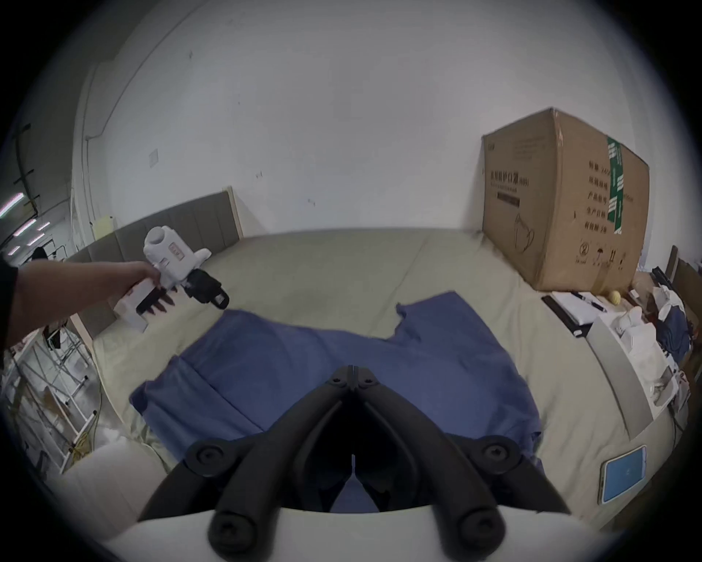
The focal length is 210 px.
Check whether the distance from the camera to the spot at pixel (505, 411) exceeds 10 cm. Yes.
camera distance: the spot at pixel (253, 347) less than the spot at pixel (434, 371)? No.
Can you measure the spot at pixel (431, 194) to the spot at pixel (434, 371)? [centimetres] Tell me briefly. Best guess: 92.0 cm.
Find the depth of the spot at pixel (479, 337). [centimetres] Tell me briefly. It's 31.6 cm away.
